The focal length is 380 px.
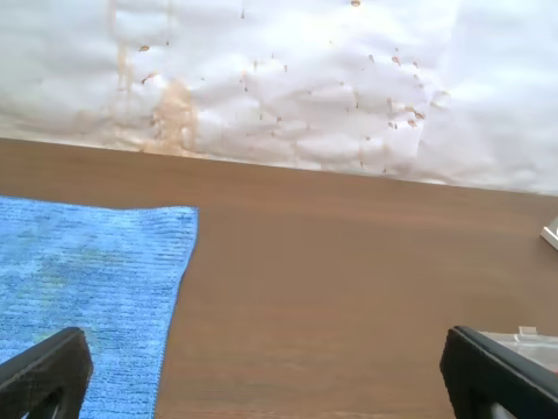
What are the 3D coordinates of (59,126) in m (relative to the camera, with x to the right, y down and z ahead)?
(-0.349, -0.132, 0.577)

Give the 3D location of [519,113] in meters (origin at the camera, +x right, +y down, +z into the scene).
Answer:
(0.374, -0.150, 0.608)

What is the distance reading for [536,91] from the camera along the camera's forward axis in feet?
1.95

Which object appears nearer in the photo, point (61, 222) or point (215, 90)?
point (61, 222)

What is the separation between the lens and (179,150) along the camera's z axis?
1.986 feet

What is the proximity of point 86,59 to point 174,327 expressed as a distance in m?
0.44

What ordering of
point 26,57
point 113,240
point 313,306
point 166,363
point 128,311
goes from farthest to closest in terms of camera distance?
1. point 26,57
2. point 113,240
3. point 313,306
4. point 128,311
5. point 166,363

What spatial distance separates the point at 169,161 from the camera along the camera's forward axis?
0.58 meters

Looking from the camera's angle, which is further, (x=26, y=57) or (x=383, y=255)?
(x=26, y=57)

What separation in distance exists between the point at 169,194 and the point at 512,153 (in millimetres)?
551

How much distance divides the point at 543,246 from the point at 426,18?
34.8 cm

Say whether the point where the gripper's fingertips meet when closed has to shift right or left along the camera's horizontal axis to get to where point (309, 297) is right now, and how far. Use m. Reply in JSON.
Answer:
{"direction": "right", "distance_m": 0.034}

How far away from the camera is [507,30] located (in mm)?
553

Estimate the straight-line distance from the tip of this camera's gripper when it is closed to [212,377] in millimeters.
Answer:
204

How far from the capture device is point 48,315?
0.972ft

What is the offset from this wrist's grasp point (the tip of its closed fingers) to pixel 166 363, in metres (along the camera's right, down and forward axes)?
(-0.080, 0.080, 0.183)

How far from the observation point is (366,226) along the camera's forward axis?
19.44 inches

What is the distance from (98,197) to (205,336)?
26.1cm

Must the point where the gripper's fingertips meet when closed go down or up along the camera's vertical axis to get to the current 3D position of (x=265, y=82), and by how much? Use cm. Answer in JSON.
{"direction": "up", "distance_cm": 22.7}

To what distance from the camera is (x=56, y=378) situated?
83 millimetres

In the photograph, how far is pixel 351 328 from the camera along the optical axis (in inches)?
13.30

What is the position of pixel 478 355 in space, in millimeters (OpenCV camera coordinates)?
(41, 30, 81)

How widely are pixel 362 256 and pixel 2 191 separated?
0.44 m

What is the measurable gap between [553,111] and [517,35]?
0.458ft

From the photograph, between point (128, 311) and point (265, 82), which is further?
point (265, 82)

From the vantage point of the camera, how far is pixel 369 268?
0.42 m

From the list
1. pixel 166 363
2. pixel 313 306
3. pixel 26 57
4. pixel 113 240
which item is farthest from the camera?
pixel 26 57
